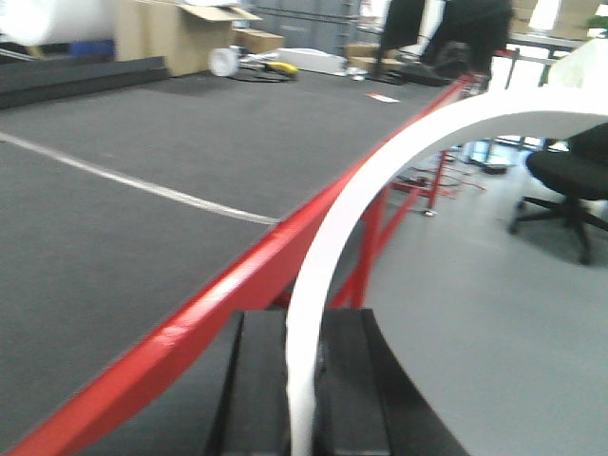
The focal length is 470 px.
Input: Need depth of pixel column 235, row 123 from the camera. Use a full sentence.
Output: The camera sees pixel column 235, row 123 at a depth of 126cm.
Input: Estimate the distance from the camera to pixel column 508, row 389. Use a full sentence.
Output: The distance between the lens and pixel column 508, row 389 is 149cm.
Input: camera distance: pixel column 570, row 101 less than pixel column 339, row 79? Write 1 for yes and 0 for no.
Output: 1
